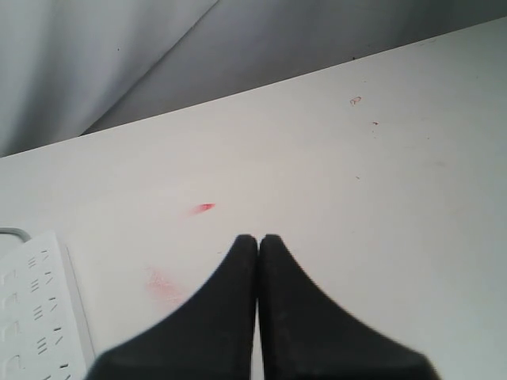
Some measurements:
### With depth held fixed, what translation aligns the gripper with the power strip at (44,336), in metres?
Needs 0.175 meters to the left and 0.177 meters down to point at the power strip at (44,336).

### The power strip at (44,336): still ahead of the fingertips after they advance 0.27 meters in the direction they face? Reply YES or NO.
NO

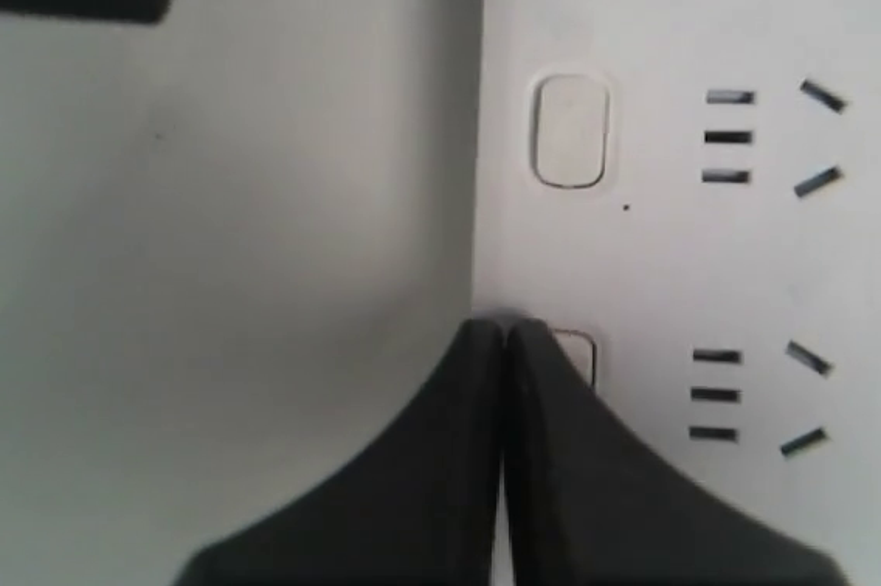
### With depth held fixed, what translation aligns the gripper with the power strip at (701,50), in metres?
Needs 0.030 meters to the right and 0.052 meters up to point at the power strip at (701,50).

